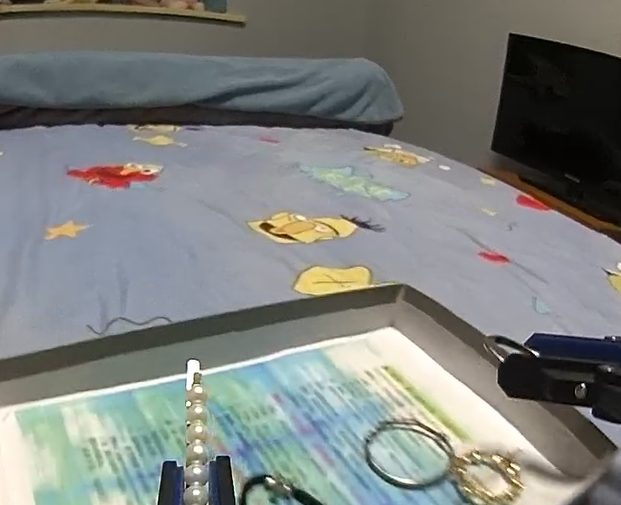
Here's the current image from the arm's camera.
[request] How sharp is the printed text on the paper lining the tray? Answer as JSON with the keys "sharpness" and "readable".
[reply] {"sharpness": "blurry", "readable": false}
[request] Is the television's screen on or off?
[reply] It looks off
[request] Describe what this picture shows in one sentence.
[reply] A shallow grey tray lined with printed paper holds rings and other jewellery-like items, with gripper parts at the edge, in front of a bed with a blue cartoon-character cover and a TV to the right.
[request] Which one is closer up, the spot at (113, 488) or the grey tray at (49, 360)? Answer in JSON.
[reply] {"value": "spot at (113, 488)"}
